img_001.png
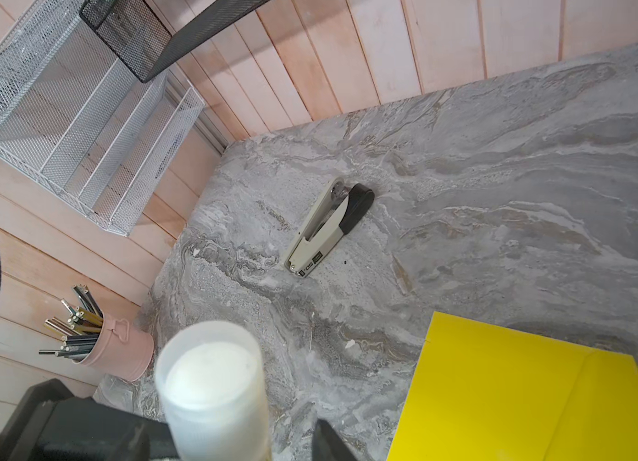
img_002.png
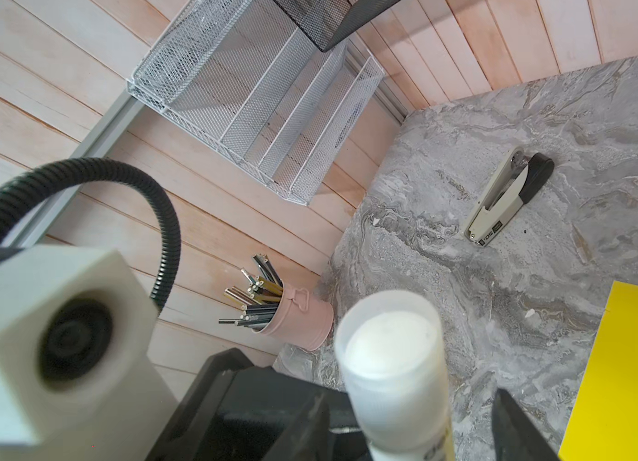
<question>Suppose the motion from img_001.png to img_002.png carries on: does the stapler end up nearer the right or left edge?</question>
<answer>Right.</answer>
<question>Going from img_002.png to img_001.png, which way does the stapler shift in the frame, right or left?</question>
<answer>Left.</answer>
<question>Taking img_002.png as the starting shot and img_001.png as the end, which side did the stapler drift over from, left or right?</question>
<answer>Right.</answer>
